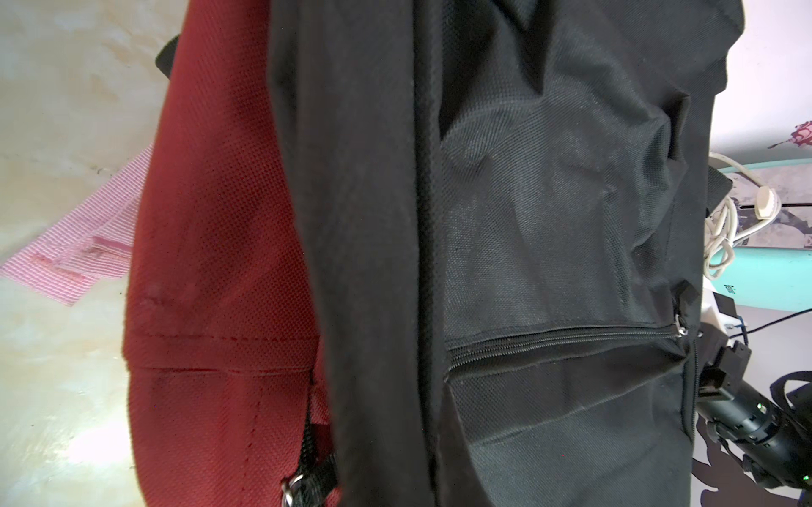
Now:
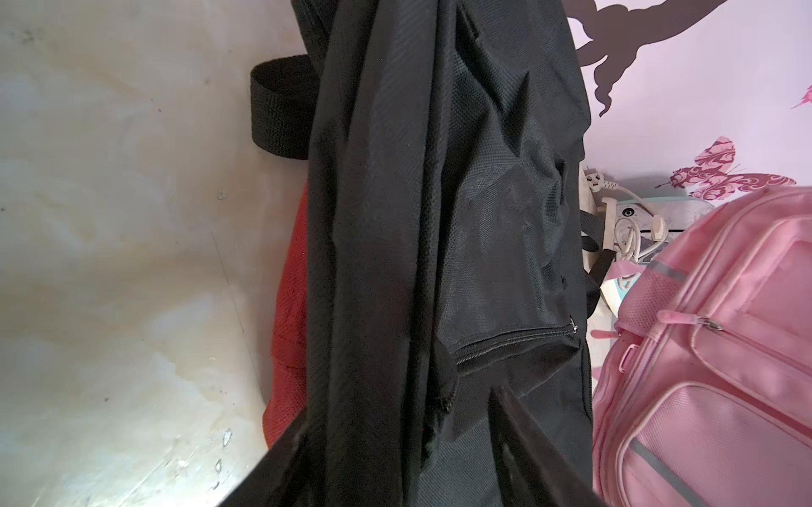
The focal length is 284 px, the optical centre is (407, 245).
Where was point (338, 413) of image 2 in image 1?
moved
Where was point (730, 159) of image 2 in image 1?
out of view
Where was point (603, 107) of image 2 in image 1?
hidden
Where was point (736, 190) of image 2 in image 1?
out of view
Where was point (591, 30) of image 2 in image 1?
out of view
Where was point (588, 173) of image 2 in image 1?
hidden
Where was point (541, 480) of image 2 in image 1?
on the gripper
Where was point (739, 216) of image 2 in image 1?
out of view
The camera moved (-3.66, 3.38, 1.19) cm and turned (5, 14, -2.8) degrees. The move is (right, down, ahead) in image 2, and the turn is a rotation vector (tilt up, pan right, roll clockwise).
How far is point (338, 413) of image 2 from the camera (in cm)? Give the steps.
Match in image 1: it moved, so can't triangulate
Depth by eye ~ 6.5 cm
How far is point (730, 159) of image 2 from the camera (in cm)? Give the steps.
Match in image 1: out of view, so can't triangulate
Depth by eye ~ 50.6 cm
